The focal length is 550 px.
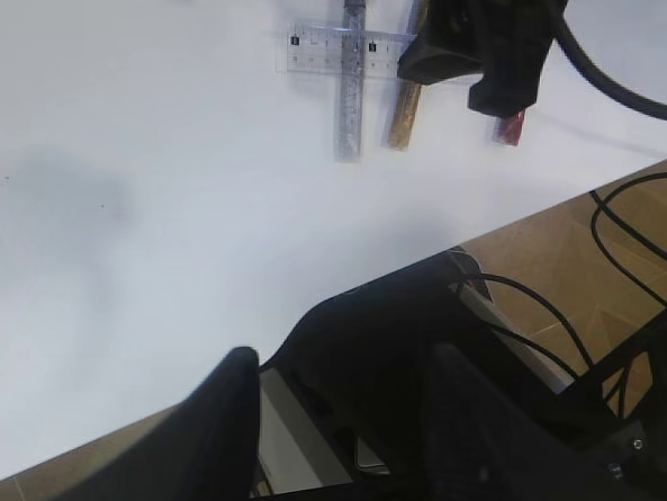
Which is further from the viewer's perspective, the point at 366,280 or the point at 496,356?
the point at 496,356

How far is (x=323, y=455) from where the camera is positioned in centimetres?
71.7

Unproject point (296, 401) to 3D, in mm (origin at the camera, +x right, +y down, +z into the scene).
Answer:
(-54, 219, 810)

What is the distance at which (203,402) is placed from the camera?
0.093 meters

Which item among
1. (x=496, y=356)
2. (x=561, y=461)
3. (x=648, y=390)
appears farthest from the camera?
(x=496, y=356)

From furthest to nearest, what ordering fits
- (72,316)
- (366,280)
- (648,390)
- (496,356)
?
(496,356) > (648,390) > (366,280) > (72,316)

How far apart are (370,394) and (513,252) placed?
27.31 inches

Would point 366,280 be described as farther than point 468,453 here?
Yes

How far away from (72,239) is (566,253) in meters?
1.155

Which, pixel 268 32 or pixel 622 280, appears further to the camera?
pixel 622 280

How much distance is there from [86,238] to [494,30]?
250 mm

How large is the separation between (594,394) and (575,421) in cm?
5.0

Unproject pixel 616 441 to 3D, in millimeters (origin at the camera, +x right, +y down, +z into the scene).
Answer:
(193, 130, 382)

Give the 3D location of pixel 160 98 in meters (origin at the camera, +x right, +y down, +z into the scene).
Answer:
(-0.105, -0.092, 0.334)

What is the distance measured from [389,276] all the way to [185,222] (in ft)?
0.459

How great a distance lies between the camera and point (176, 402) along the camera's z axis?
34.8 centimetres

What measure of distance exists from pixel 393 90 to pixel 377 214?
3.28 inches

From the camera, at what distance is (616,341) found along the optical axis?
4.283ft

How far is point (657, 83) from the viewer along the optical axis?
0.419m

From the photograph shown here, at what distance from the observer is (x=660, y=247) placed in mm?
1327

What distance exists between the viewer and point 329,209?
36.3 cm

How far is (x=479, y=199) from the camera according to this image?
0.389 meters

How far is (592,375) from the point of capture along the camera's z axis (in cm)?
55.7
